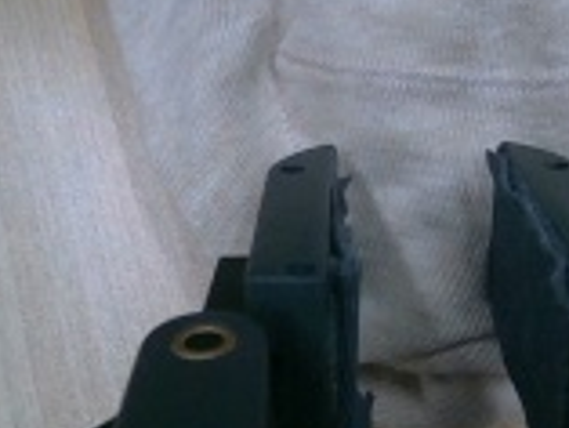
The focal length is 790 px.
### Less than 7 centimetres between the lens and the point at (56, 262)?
Nope.

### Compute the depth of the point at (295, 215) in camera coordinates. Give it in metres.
Approx. 0.077 metres.

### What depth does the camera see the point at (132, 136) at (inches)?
Approx. 5.2 inches.

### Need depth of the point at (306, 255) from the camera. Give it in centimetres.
Approx. 7.0 centimetres.

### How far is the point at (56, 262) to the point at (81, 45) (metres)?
Approx. 0.039 metres.

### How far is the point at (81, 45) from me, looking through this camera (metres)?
Approx. 0.139 metres.

